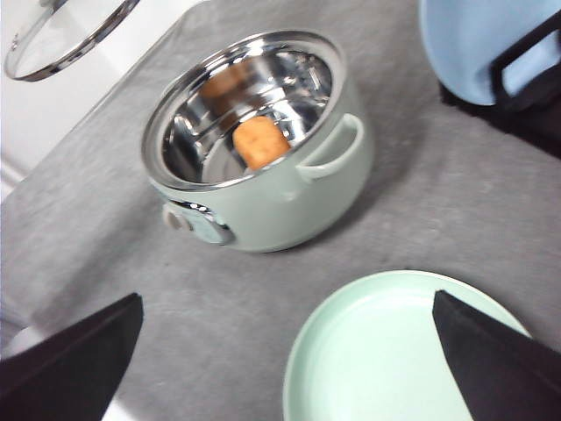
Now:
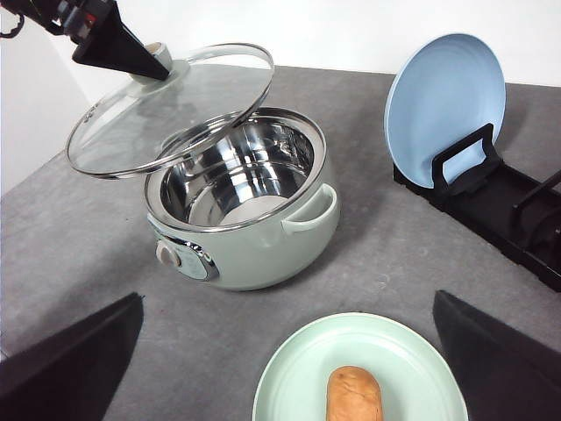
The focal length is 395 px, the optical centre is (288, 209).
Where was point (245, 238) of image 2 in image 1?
[258, 192]
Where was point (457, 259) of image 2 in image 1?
[530, 191]
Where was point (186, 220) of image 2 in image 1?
[197, 179]
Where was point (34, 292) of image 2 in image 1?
[63, 268]
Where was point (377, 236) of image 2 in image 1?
[424, 173]
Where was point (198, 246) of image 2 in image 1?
[205, 208]
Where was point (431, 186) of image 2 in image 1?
[490, 102]
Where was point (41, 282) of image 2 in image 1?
[69, 258]
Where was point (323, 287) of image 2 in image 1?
[360, 240]
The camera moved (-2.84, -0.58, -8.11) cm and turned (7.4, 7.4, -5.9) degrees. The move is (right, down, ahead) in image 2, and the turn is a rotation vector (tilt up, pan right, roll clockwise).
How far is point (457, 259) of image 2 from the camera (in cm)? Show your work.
Match in image 1: (530, 191)
Lens distortion: small
With the camera's turn undone = (530, 191) rotated by (-7.4, -7.4, 5.9) degrees = (464, 263)
Parallax in x = 464 - 457 = 7 px, too small to triangulate
Estimated depth: about 49.1 cm
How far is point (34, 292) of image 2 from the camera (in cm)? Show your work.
Match in image 1: (63, 268)
Lens distortion: small
With the camera's turn undone = (63, 268) rotated by (-7.4, -7.4, 5.9) degrees = (-26, 300)
Parallax in x = -26 - 34 = -60 px
Pixels from centre = -26 - 288 = -314 px
Depth = (focal length * move right - pixels from centre * move ahead) / parallax = (395 * (-2.84) - (-314) * (-8.11)) / (-60) = (-1121.8 - 2546.54) / (-60) = -3668.34 / (-60) = 61.1 cm
